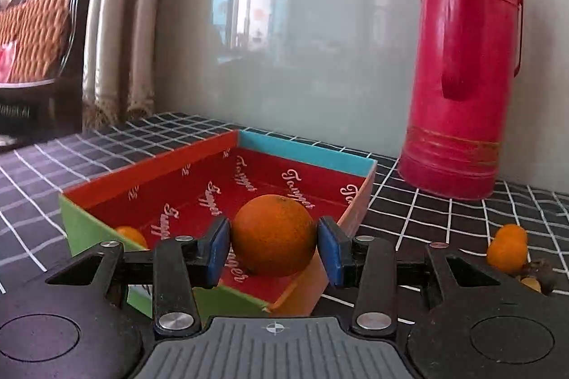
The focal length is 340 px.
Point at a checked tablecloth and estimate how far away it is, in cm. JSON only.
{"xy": [551, 236], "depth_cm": 27.7}
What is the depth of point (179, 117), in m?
0.678
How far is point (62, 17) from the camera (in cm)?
74.0
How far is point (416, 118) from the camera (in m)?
0.420
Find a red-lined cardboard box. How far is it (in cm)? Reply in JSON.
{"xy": [168, 178], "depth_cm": 29.4}
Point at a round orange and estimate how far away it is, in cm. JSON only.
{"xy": [274, 236], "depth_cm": 12.0}
